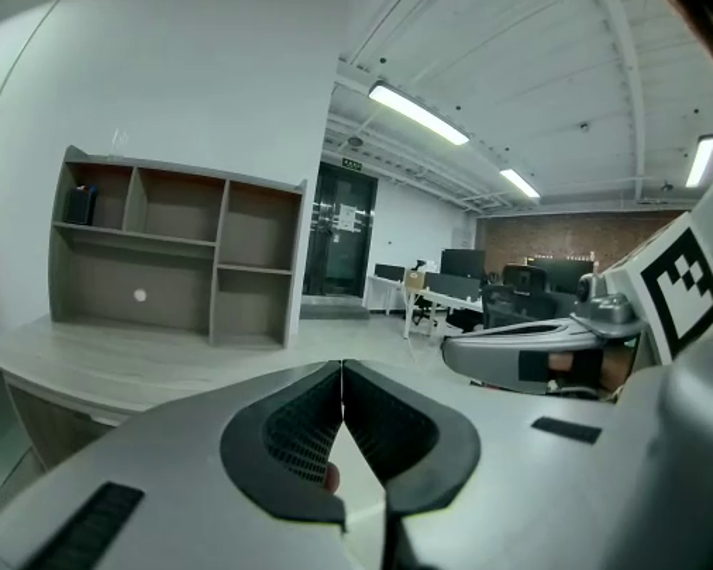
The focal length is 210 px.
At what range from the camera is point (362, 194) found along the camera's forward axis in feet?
12.03

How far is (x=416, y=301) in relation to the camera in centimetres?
370.7

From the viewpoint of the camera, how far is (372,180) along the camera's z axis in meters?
3.70

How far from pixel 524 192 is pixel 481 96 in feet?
6.79

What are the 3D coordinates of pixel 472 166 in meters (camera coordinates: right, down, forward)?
(1.973, -1.915, 3.016)

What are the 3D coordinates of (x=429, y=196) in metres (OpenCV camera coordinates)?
(1.599, -1.894, 4.281)

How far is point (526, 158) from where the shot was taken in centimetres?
240.0

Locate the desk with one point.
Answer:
(102,359)

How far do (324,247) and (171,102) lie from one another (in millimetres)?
3092

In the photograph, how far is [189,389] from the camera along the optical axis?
15.14 inches

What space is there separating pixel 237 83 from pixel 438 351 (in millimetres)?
3089

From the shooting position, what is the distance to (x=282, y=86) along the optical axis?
2.085 ft

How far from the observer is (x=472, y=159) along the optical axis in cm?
280.4

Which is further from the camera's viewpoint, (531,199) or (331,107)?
(531,199)

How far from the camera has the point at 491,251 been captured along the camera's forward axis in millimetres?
4728

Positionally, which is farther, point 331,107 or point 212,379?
point 331,107

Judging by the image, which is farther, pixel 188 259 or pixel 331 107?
pixel 331 107

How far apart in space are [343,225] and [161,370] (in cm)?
346.1
